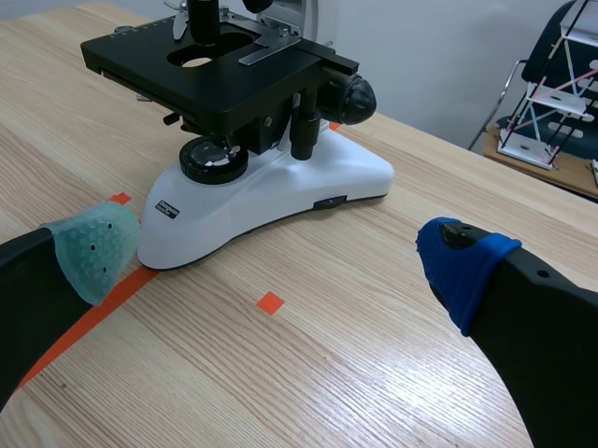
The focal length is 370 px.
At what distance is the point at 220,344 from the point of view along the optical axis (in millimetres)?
312

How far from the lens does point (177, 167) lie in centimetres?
35.2

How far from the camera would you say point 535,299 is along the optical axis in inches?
2.95

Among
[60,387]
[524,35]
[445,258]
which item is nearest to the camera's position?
[445,258]

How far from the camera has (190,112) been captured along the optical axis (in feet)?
0.748

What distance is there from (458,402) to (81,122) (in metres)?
0.560

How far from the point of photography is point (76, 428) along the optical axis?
25.8 centimetres

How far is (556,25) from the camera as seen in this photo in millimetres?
1011

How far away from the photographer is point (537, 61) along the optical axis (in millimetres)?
1078

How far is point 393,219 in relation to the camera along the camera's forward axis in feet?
1.448

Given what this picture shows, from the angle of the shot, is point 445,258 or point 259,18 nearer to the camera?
point 445,258

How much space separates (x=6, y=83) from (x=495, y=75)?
1.428 meters

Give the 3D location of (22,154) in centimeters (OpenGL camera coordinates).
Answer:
(-34.7, 8.3, -44.4)

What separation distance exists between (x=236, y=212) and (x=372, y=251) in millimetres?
154

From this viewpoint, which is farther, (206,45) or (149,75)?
(206,45)

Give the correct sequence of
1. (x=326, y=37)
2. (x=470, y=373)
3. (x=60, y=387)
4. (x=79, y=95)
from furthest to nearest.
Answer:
(x=79, y=95) > (x=326, y=37) > (x=470, y=373) > (x=60, y=387)

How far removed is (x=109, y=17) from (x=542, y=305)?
3.058 feet

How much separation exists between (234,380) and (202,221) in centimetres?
13.8

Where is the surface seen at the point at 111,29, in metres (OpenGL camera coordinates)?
(-0.383, 0.382, -0.715)

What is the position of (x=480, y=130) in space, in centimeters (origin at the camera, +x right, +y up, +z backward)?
(65.0, 34.0, -134.3)

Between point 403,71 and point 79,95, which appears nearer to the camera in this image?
point 79,95

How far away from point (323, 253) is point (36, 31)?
0.707 m

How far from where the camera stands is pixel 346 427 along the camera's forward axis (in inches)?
11.00
